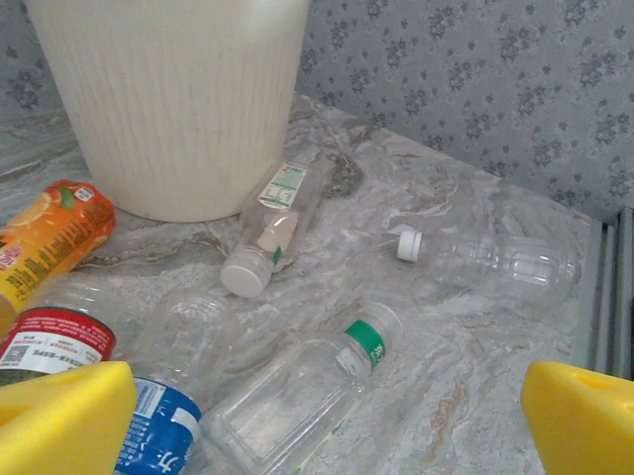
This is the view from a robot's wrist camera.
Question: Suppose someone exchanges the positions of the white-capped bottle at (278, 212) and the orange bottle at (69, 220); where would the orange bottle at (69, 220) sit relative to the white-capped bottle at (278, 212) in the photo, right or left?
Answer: right

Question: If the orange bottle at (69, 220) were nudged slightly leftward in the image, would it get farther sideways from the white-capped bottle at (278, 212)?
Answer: yes

